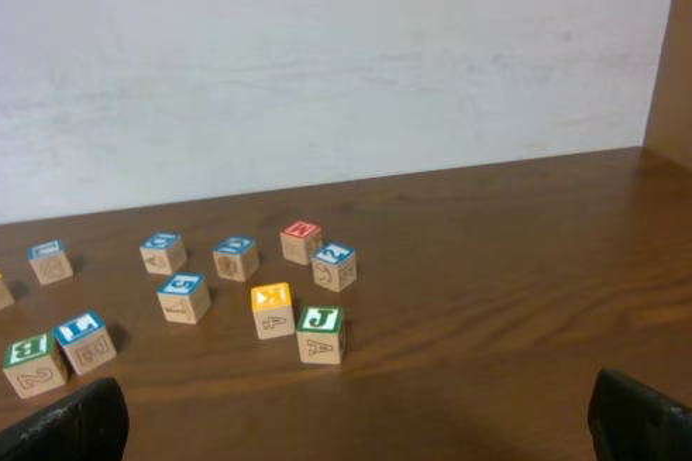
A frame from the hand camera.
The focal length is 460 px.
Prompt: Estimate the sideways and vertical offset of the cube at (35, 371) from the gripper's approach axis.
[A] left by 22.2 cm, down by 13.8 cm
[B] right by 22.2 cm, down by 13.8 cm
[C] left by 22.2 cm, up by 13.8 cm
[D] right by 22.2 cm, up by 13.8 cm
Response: A

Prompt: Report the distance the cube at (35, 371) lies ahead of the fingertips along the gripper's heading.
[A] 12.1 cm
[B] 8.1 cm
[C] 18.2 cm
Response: C

